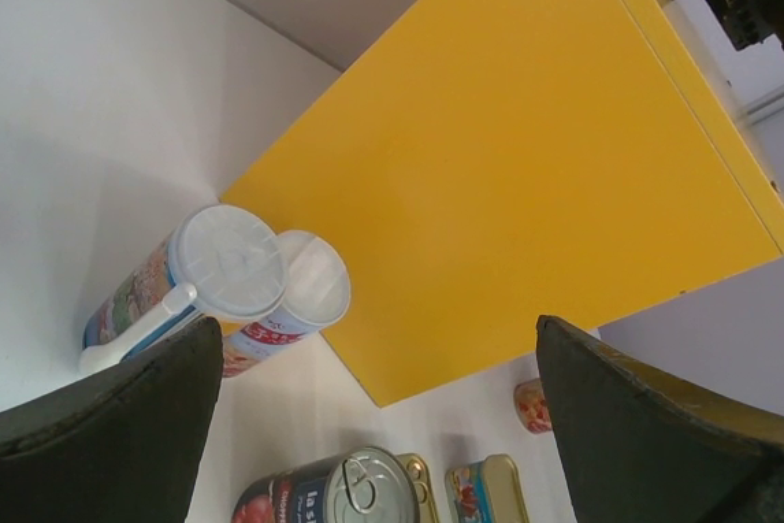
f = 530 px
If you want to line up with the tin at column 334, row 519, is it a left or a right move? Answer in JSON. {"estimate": "left"}
